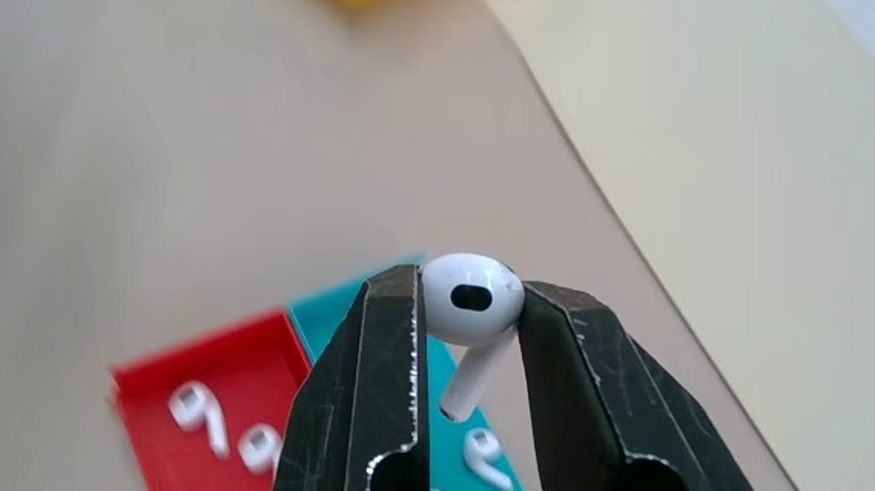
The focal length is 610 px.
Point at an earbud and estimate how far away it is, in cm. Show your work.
Location: (195, 405)
Edge pixels: (180, 386), (226, 455)
Span in pixels = √((226 - 180)² + (455 - 386)²) = 83 px
True span ≈ 3.3 cm
Distance = focal length · true span / span in pixels = 610 · 3.3 / 83 = 24.3 cm
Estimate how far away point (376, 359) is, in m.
0.07
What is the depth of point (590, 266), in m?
0.34
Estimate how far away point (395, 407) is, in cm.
6.3
